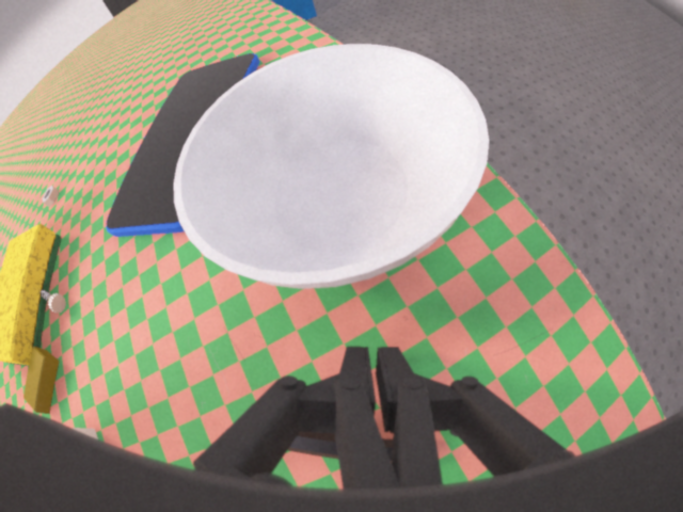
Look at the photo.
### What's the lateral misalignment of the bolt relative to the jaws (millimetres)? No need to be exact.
Roughly 188 millimetres to the left.

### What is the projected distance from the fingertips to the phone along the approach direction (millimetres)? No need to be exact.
Around 83 millimetres forward.

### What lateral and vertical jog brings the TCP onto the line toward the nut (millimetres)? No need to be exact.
Needs 267 millimetres to the left and 71 millimetres up to point at the nut.

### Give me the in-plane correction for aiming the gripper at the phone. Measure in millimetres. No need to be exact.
122 millimetres to the left and 89 millimetres up, roughly.

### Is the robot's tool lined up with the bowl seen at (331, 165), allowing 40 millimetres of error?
no

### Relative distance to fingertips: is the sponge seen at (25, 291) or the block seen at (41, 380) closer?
My pick is the block.

